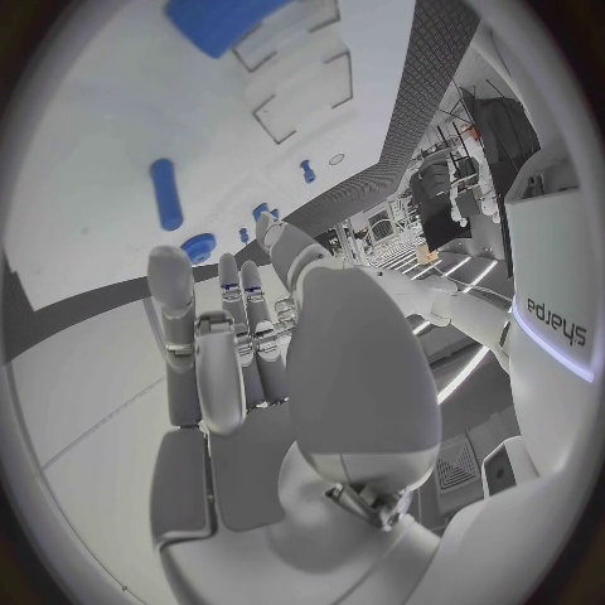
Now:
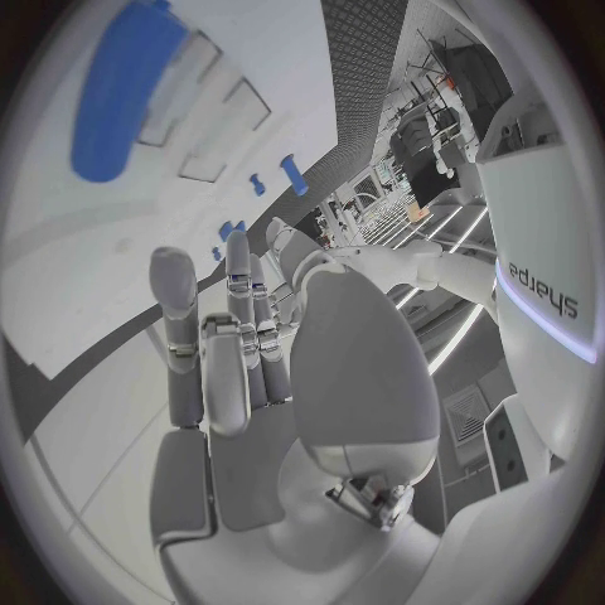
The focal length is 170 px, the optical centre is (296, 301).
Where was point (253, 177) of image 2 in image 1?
[305, 163]
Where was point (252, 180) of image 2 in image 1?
[303, 166]
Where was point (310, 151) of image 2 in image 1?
[356, 160]
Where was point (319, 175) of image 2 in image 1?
[348, 192]
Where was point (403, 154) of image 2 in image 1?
[421, 195]
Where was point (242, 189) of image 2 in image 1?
[293, 170]
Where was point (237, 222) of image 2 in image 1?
[273, 208]
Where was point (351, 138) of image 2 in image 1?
[389, 161]
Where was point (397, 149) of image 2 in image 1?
[416, 189]
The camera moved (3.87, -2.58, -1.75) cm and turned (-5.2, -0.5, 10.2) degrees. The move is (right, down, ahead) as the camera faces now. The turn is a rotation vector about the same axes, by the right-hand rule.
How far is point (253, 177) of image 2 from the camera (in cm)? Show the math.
Same point in image 1: (305, 163)
Lens distortion: too large to triangulate
Depth ≈ 17.4 cm
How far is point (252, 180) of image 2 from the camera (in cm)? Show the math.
Same point in image 1: (303, 166)
Lens distortion: too large to triangulate
Depth ≈ 17.6 cm
